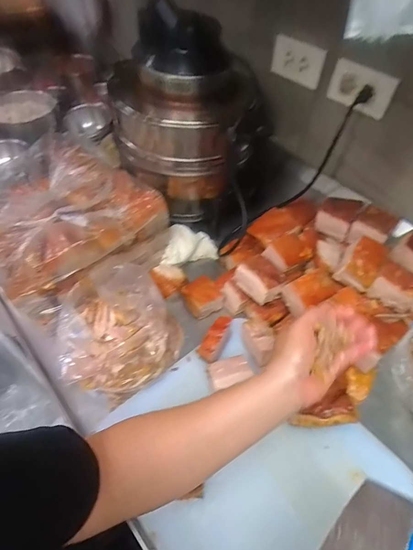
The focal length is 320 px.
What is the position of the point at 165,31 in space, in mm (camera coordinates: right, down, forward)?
(-74, -443, 591)

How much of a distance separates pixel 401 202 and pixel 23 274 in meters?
0.709

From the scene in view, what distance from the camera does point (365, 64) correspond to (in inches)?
22.99

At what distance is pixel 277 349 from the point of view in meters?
0.386

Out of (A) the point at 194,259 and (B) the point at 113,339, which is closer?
(B) the point at 113,339

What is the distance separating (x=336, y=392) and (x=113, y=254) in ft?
1.477

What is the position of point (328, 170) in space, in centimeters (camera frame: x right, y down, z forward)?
(27.8, -23.8, 74.1)

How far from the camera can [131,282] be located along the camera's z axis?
1.793 ft

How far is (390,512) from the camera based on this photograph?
1.066 ft

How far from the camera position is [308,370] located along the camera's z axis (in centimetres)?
36.1

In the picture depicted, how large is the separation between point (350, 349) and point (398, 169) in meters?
0.420

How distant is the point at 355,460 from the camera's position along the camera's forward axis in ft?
1.650

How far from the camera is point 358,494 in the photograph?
35.9 cm

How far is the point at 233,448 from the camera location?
363 mm

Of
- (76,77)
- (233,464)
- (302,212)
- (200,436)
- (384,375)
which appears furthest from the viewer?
(76,77)

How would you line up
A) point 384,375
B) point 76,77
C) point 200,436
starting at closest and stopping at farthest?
point 200,436
point 384,375
point 76,77

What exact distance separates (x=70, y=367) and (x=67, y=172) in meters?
0.434

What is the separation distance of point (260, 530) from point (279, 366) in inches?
10.31

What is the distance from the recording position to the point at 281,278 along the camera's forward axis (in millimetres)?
636

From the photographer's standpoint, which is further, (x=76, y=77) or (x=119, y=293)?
(x=76, y=77)

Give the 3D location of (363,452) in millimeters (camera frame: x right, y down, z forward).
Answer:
(247, 279, 511)

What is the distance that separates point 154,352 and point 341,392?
30.7 cm

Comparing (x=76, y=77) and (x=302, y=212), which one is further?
(x=76, y=77)
